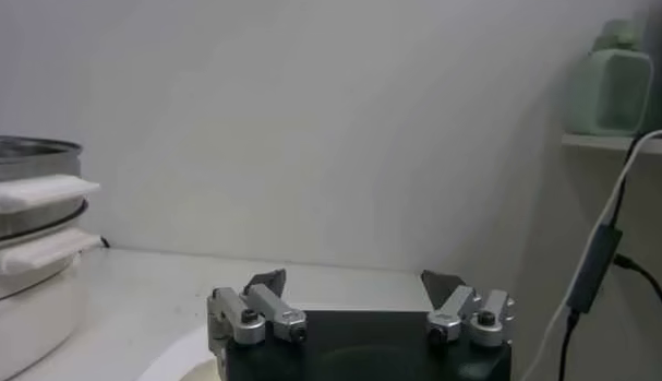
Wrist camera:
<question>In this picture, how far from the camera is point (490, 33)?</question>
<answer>The depth of point (490, 33) is 56.7 cm.</answer>
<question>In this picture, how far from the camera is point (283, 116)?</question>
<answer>The depth of point (283, 116) is 62.3 cm.</answer>
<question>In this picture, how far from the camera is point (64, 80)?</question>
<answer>The depth of point (64, 80) is 64.6 cm.</answer>
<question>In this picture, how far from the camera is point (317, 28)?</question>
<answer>The depth of point (317, 28) is 58.5 cm.</answer>
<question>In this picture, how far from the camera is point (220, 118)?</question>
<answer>The depth of point (220, 118) is 63.4 cm.</answer>
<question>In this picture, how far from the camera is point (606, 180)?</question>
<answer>The depth of point (606, 180) is 60.3 cm.</answer>
